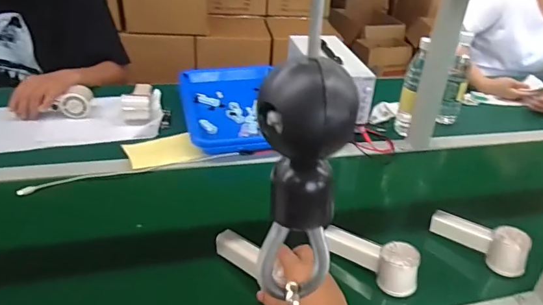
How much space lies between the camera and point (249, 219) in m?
0.87

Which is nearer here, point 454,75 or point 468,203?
point 454,75

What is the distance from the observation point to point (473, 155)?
4.098 feet

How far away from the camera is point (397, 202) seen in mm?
1157

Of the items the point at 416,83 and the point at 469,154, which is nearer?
the point at 416,83

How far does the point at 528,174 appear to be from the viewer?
1.21m

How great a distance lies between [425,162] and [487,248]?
520 mm

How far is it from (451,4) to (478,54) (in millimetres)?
605

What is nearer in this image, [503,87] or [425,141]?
[425,141]

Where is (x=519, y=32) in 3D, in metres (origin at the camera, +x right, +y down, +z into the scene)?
(0.763, -0.369, 1.269)

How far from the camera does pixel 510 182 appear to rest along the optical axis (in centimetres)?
123.1

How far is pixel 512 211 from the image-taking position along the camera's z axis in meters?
1.25

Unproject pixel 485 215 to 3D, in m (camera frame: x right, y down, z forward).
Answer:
(0.654, 0.192, 1.275)

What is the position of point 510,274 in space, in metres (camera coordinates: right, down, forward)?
(0.358, 0.183, 0.625)

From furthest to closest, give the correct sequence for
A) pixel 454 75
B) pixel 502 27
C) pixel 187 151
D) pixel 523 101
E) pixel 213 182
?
pixel 502 27 > pixel 523 101 > pixel 454 75 > pixel 187 151 > pixel 213 182

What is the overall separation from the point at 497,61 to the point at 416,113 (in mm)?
599

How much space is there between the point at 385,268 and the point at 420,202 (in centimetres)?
64.0

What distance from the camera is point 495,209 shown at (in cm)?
126.1

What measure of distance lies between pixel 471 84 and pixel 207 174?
816mm

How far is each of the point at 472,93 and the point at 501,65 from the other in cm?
25.4

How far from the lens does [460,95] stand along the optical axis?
99.4cm

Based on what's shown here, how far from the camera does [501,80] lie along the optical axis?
1154mm

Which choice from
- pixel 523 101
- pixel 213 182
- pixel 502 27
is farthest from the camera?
pixel 502 27
